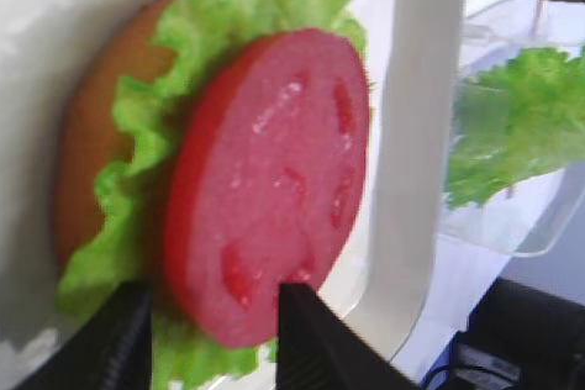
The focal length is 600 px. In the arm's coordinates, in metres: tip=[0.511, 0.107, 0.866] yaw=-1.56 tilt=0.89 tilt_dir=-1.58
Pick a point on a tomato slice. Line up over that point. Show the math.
Tomato slice: at (268, 184)
Spot straight below the gripper: (189, 312)
Gap right in the picture ≈ 0.027 m
Gap up in the picture ≈ 0.021 m
Picture right, in the arm's axes = (cos(yaw), sin(yaw)) = (cos(-1.56), sin(-1.56)) = (0.011, -1.000)
Picture up, in the arm's axes = (-sin(yaw), cos(yaw)) = (1.000, 0.011)
Move = gap right × picture right + gap up × picture up = 0.027 × (0.011, -1.000) + 0.021 × (1.000, 0.011) = (0.021, -0.027) m
Goal = tip + move = (0.511, 0.107) + (0.021, -0.027) = (0.532, 0.080) m
Distance to move = √(0.021² + (-0.027)²) = 0.034 m
Lined up before moving (within 0.02 m)? 0.034 ≥ 0.02, so no
